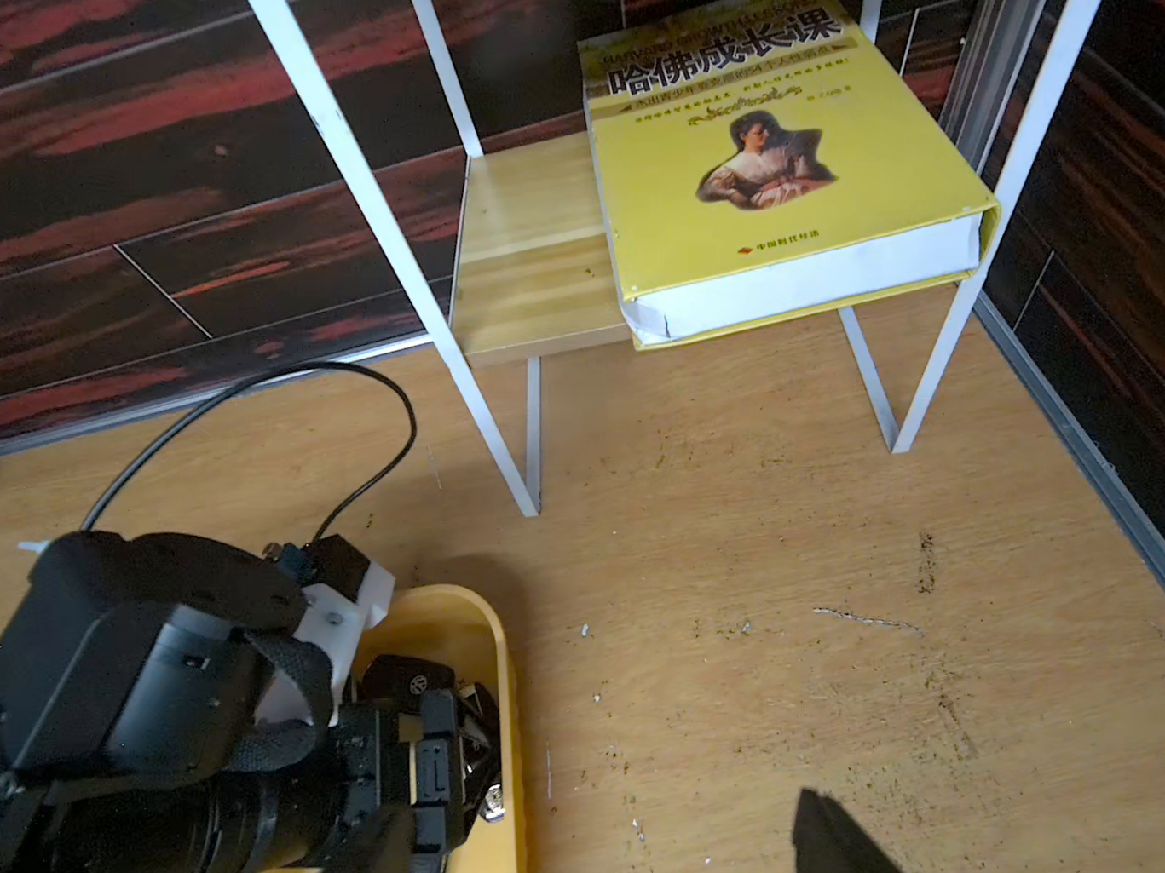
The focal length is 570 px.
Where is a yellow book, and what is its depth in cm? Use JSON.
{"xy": [777, 160], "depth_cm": 29.7}
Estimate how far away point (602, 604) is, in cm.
41.4
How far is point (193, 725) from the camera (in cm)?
18.7
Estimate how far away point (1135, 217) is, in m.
0.378
